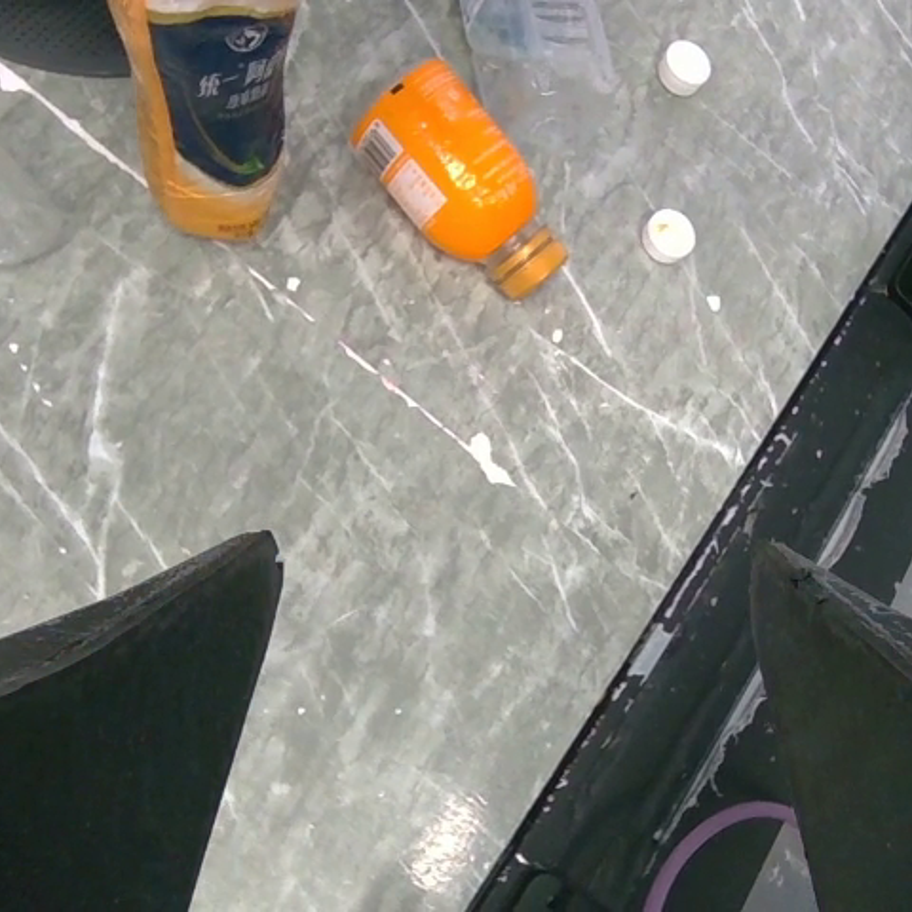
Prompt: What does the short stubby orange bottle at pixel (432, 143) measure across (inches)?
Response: 2.4 inches

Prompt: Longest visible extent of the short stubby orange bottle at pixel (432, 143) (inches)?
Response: 4.6 inches

